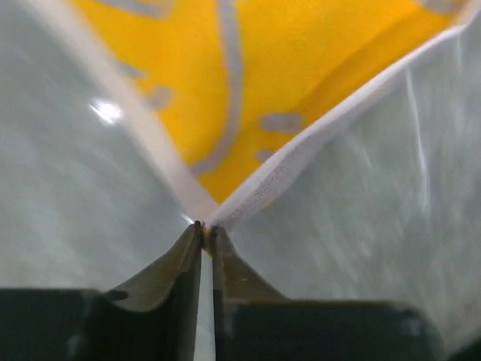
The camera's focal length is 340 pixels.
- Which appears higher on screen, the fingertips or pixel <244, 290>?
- the fingertips
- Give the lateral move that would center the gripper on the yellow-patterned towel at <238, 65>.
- 1.4 cm right
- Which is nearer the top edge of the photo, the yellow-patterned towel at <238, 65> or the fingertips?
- the yellow-patterned towel at <238, 65>
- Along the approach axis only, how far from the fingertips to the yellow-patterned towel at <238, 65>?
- 9.7 cm
